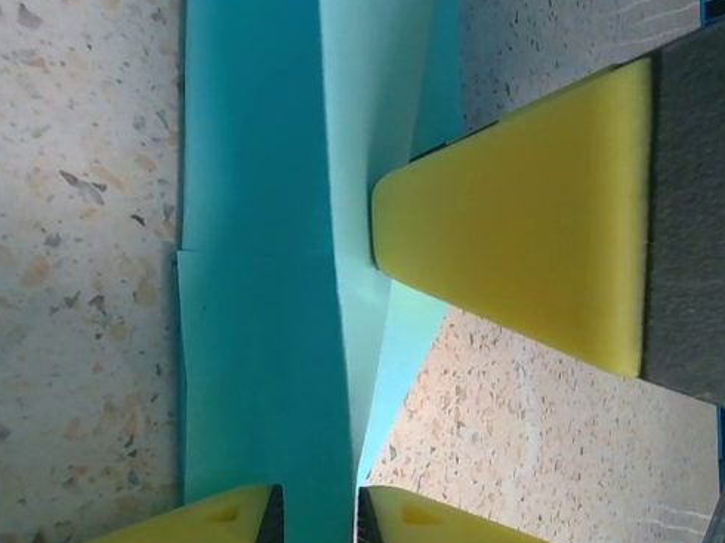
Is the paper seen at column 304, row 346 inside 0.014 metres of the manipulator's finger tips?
No.
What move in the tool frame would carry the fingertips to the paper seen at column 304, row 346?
Left: 0.003 metres, up: 0.025 metres, forward: 0.010 metres.
